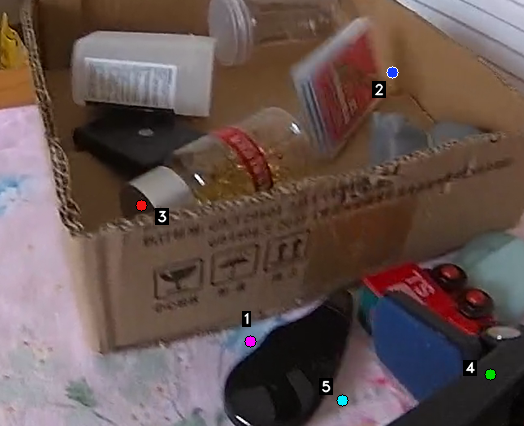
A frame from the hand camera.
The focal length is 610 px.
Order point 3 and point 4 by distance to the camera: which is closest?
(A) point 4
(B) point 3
A
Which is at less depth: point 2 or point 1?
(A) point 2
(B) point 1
B
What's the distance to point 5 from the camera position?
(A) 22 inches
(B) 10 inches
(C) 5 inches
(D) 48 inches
B
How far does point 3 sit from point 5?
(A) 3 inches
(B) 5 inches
B
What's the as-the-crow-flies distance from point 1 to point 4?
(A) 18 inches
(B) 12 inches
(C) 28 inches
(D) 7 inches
D
